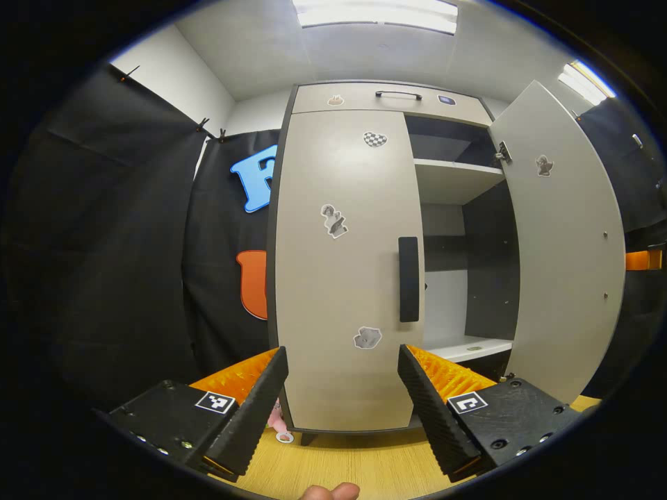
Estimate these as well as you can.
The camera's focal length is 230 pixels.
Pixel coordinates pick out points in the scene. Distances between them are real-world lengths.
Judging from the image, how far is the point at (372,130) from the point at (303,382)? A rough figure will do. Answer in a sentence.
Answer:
The distance of the point at (372,130) from the point at (303,382) is about 21 in.
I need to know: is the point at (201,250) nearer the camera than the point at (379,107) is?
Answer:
No.
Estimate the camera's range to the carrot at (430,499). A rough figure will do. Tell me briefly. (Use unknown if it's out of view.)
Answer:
unknown
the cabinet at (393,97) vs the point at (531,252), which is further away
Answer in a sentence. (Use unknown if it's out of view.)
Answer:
Of the cabinet at (393,97) and the point at (531,252), the more remote from the camera is the cabinet at (393,97).
